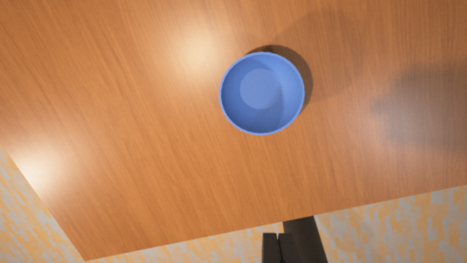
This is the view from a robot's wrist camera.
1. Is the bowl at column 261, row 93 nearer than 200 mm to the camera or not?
No
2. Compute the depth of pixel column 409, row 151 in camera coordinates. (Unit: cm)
40.9 cm from the camera.
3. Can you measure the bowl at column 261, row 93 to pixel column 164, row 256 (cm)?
~145.2 cm
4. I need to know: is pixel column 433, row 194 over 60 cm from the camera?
Yes
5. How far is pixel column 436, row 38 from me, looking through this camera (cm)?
It's 34.5 cm away.
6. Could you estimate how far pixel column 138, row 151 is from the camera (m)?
I'd say 0.444 m.
